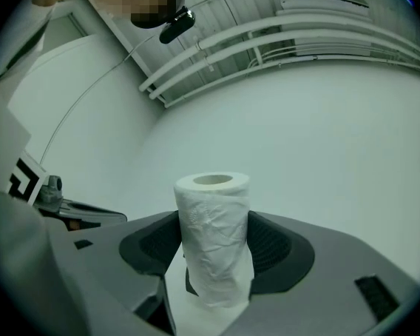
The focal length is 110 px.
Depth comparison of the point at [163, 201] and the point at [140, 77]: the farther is the point at [140, 77].
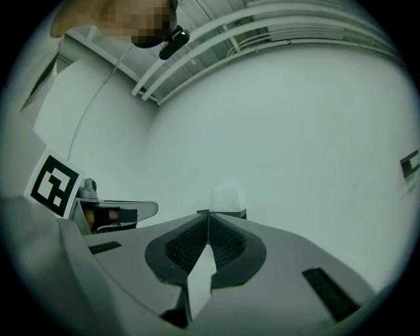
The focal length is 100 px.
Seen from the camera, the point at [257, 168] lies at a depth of 0.403m.
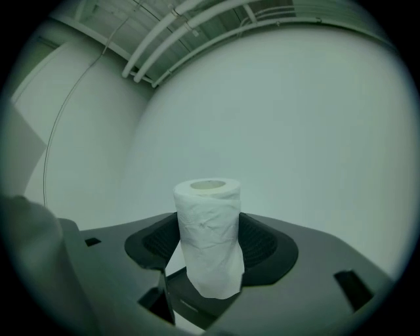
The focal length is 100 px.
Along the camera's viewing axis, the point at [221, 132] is 0.276m out.
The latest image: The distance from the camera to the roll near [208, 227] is 0.075m.
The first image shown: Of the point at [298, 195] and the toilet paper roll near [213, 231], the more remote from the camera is the point at [298, 195].
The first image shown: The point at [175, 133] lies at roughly 0.936m from the camera.
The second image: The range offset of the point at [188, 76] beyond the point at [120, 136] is 0.291m.
